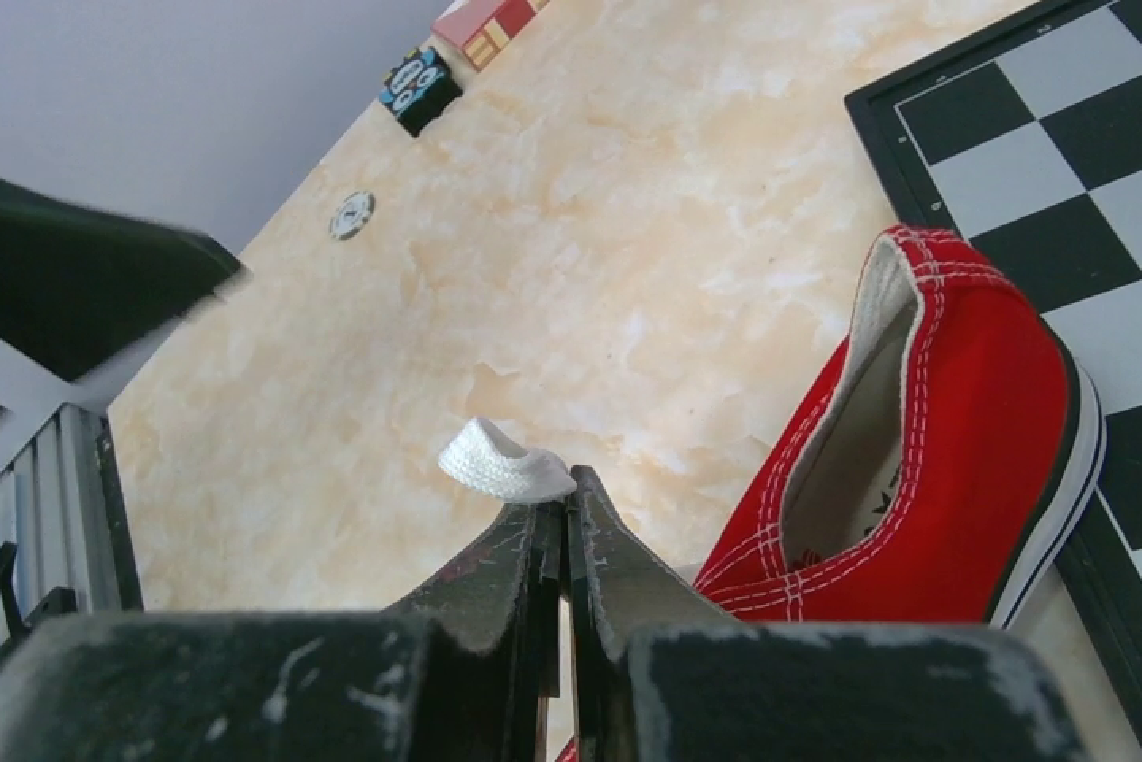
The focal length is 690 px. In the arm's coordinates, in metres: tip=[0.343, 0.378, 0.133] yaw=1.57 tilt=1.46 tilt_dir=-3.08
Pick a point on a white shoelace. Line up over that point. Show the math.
White shoelace: pixel (519, 475)
Spot straight below the gripper: (733, 607)
Offset right in the image ≈ 0.012 m (measured parallel to the ground, though from here the point appears left of the landing spot)
Offset up in the image ≈ -0.016 m (measured parallel to the ground, though from here the point appears above the landing spot)
Image right, in the arm's axes = (cos(yaw), sin(yaw)) = (cos(1.57), sin(1.57)) = (0.001, 1.000)
Image up, in the arm's axes = (-sin(yaw), cos(yaw)) = (-1.000, 0.001)
Move = offset right × image right + offset up × image up = 0.012 × (0.001, 1.000) + (-0.016) × (-1.000, 0.001) = (0.016, 0.012) m
New position = tip + move = (0.343, 0.378) + (0.016, 0.012) = (0.359, 0.390) m
Distance to move = √(0.016² + 0.012²) = 0.02000 m
Lined up already (within 0.02 m)? 0.02000 ≥ 0.02, so no
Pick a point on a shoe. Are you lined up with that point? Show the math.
Shoe: pixel (906, 515)
Spot straight below the gripper: (733, 607)
Offset right in the image ≈ 0.063 m
Offset up in the image ≈ -0.005 m (measured parallel to the ground, though from here the point appears above the landing spot)
Image right, in the arm's axes = (cos(yaw), sin(yaw)) = (cos(1.57), sin(1.57)) = (0.001, 1.000)
Image up, in the arm's axes = (-sin(yaw), cos(yaw)) = (-1.000, 0.001)
Move = offset right × image right + offset up × image up = 0.063 × (0.001, 1.000) + (-0.005) × (-1.000, 0.001) = (0.005, 0.063) m
New position = tip + move = (0.343, 0.378) + (0.005, 0.063) = (0.348, 0.441) m
Distance to move = √(0.005² + 0.063²) = 0.063 m
Lined up (within 0.02 m)? 0.063 ≥ 0.02, so no
